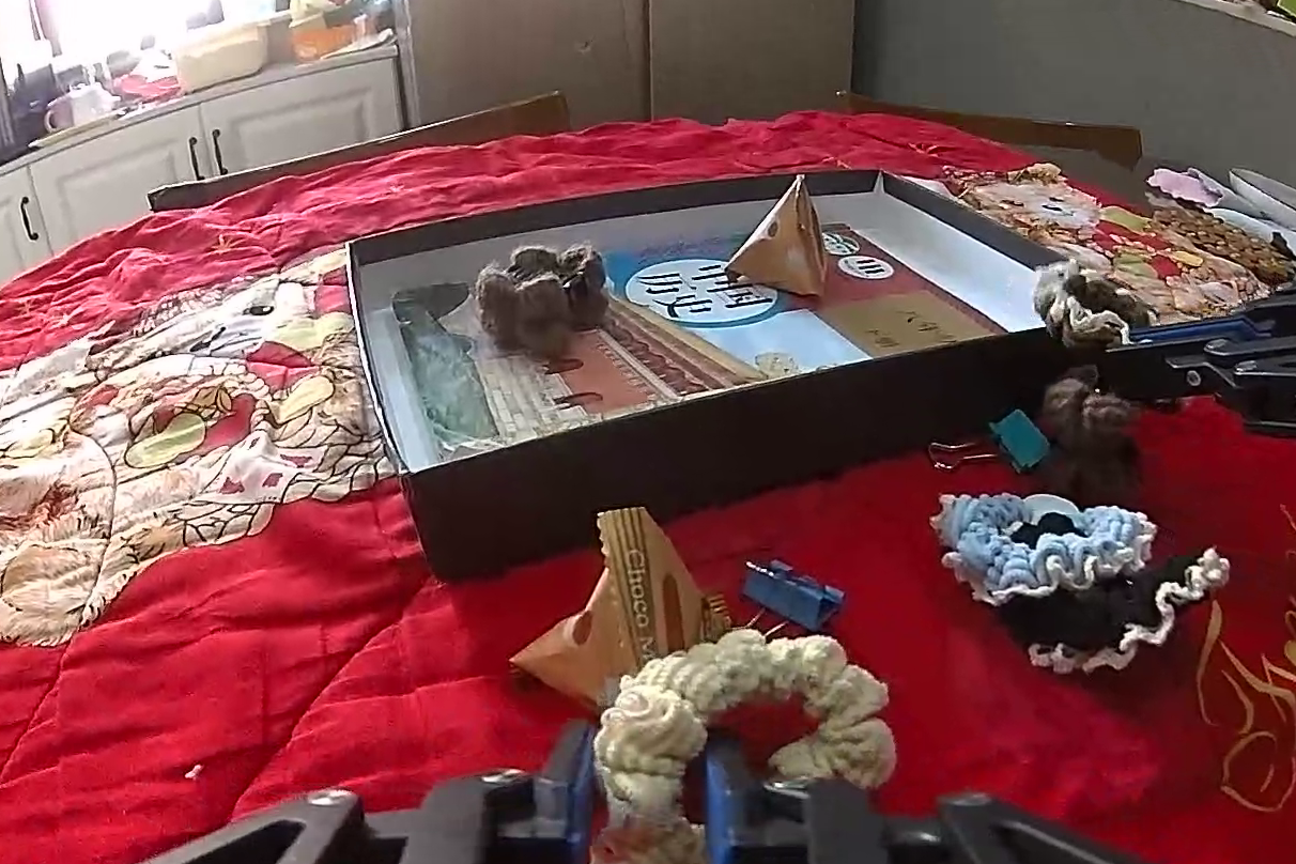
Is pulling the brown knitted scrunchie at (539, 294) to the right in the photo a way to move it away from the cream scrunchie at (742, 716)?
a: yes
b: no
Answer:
b: no
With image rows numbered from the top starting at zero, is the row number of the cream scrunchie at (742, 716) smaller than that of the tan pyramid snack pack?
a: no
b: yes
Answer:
a: no
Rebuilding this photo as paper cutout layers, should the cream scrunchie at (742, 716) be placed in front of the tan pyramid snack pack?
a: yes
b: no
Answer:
a: yes
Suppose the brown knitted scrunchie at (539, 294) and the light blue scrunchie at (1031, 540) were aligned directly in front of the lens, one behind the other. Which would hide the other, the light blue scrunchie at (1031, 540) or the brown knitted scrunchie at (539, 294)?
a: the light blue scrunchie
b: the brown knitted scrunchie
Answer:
a: the light blue scrunchie
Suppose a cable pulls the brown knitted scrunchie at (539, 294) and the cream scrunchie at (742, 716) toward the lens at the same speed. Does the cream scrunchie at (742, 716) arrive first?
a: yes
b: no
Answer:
a: yes
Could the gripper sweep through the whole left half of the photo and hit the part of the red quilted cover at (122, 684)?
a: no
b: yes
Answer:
b: yes
